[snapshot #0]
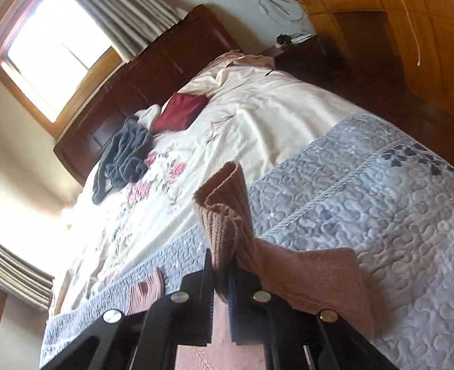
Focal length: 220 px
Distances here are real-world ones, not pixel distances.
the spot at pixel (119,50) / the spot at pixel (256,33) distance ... 1.07 metres
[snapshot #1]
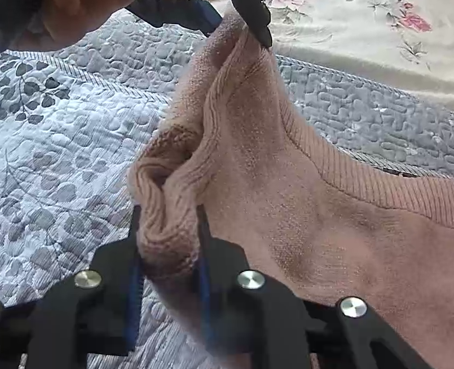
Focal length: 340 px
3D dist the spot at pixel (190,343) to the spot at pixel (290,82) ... 0.39 metres
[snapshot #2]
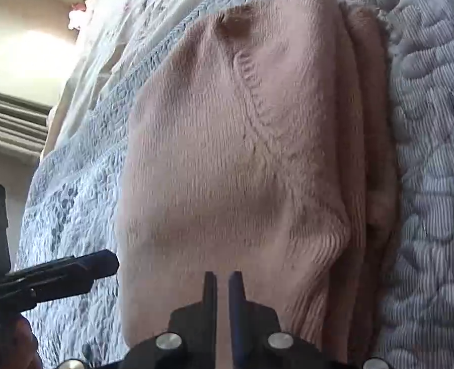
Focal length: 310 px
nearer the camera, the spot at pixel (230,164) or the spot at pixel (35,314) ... the spot at pixel (230,164)
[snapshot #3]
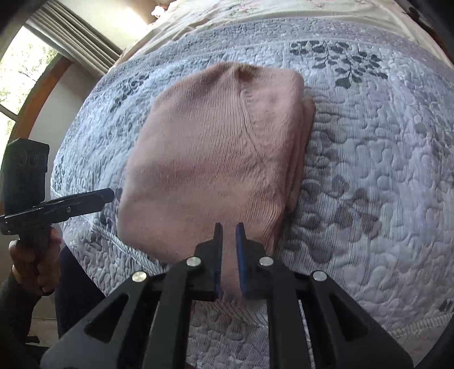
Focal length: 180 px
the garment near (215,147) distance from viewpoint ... 0.17 metres
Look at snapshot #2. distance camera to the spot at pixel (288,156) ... 0.15 metres
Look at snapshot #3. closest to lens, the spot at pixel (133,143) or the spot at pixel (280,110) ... the spot at pixel (280,110)
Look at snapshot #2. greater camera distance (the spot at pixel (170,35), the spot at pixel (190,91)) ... the spot at pixel (170,35)
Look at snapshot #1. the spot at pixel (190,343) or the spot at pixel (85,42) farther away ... the spot at pixel (85,42)
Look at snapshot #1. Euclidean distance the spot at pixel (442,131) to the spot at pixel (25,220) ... 0.56 metres
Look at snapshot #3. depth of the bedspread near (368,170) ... 0.14 metres
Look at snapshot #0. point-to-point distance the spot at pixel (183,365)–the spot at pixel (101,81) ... 1.91 metres
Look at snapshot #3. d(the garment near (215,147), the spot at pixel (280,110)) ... 0.07 metres
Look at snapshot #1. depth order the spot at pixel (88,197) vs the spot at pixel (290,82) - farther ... the spot at pixel (290,82)
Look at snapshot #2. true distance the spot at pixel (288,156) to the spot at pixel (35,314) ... 0.75 metres
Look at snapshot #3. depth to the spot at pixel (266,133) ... 0.15 metres
